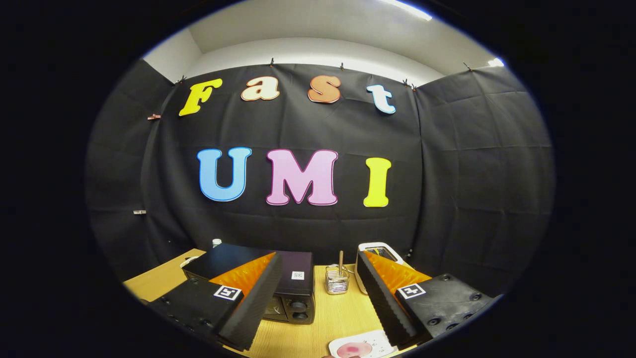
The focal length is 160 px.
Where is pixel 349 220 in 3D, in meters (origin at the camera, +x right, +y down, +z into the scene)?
(0.143, 0.210, 0.840)

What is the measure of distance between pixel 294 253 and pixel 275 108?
0.827 meters

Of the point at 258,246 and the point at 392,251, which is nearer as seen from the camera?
the point at 392,251

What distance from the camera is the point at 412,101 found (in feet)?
3.182

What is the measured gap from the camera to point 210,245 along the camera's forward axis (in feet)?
2.325

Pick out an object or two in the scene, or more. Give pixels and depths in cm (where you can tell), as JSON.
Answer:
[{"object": "small bottle cap", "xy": [216, 242]}, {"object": "black toaster oven", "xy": [293, 278], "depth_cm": 30.6}, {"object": "white appliance", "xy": [380, 248], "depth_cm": 54.3}, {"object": "wooden table", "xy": [330, 318]}, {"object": "white plate", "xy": [359, 347]}, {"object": "small wire holder", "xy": [337, 279]}]

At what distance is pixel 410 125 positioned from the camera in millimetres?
948

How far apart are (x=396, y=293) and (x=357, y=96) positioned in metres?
1.108

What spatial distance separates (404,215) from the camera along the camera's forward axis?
906mm

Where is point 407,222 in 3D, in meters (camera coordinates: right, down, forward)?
(0.543, 0.269, 0.911)

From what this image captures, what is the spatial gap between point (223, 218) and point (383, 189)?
2.942 ft

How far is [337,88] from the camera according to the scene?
0.858 metres

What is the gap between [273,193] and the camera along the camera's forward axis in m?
0.782

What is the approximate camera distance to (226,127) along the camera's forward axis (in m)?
0.741

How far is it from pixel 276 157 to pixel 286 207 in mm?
290

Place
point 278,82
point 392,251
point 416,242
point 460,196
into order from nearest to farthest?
point 392,251 < point 460,196 < point 278,82 < point 416,242

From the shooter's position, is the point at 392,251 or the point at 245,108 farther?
the point at 245,108

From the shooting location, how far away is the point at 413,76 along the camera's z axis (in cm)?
100.8
